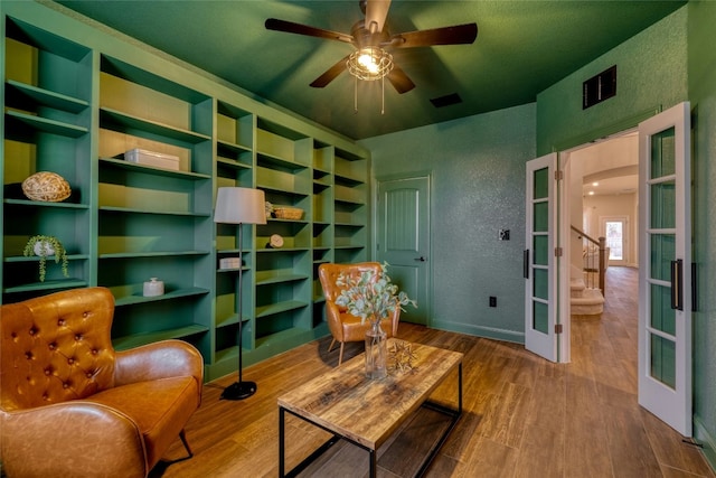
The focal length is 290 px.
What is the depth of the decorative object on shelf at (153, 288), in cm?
225.2
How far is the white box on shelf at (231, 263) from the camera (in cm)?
269.3
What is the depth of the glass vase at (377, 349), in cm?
166.3
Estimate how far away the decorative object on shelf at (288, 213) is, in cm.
325.2
